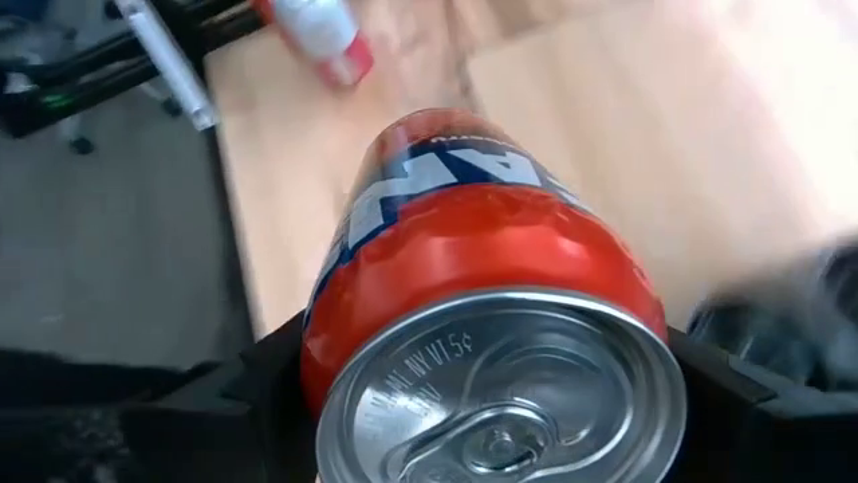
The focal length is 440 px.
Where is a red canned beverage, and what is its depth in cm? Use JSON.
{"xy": [487, 330], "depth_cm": 6.5}
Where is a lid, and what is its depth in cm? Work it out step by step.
Location: (516, 387)
Opposite edges: (334, 385), (683, 385)
Apparent span = 683 - 334 = 349 px
True span: about 5.3 cm
Depth = focal length * true span / apparent span = 440 * 5.3 / 349 = 6.7 cm
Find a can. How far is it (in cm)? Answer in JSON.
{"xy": [317, 24], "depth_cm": 40.4}
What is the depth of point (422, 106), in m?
0.470
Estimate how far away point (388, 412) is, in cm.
6.9
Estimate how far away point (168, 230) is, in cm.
49.5
